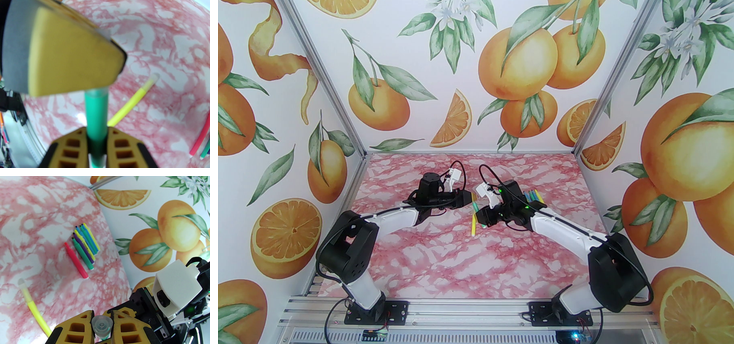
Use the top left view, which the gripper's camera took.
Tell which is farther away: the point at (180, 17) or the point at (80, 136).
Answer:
The point at (180, 17).
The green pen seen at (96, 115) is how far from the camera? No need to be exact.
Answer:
Approx. 7 centimetres.
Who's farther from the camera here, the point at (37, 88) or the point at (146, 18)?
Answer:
The point at (146, 18).
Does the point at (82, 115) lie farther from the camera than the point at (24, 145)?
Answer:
No.
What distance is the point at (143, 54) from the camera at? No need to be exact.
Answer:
Approx. 21 centimetres.
